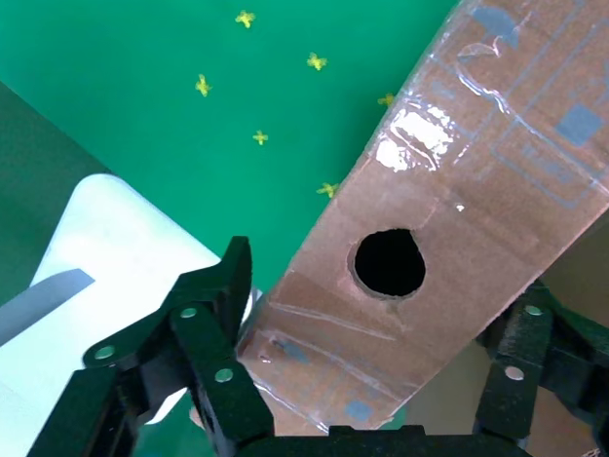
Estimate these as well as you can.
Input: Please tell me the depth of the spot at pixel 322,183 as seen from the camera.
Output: Its depth is about 0.368 m.
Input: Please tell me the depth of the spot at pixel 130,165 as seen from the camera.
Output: Its depth is about 0.411 m.
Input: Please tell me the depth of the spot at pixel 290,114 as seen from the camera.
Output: Its depth is about 0.346 m.
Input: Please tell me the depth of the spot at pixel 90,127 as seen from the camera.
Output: Its depth is about 0.405 m.
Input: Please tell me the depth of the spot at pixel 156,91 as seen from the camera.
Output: Its depth is about 0.368 m.
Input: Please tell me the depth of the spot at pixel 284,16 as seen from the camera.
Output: Its depth is about 0.314 m.
